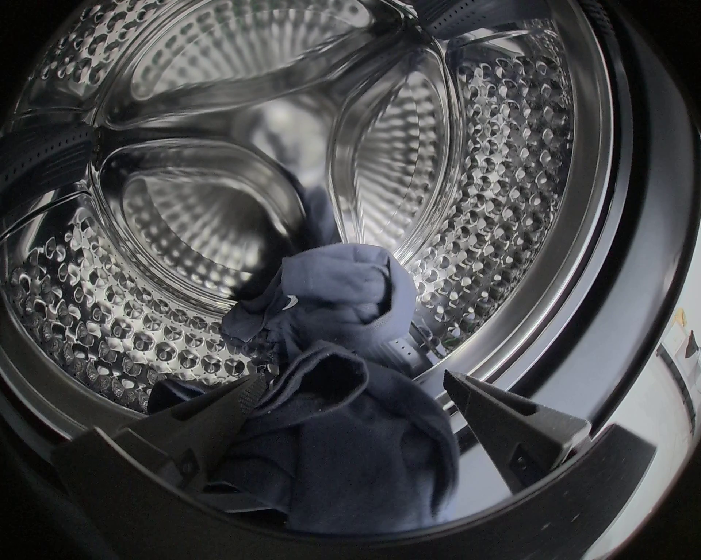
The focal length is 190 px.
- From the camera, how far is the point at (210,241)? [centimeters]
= 20
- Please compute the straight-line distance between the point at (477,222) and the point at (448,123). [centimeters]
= 17
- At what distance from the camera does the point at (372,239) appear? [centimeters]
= 28
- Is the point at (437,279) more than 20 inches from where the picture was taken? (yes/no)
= No.
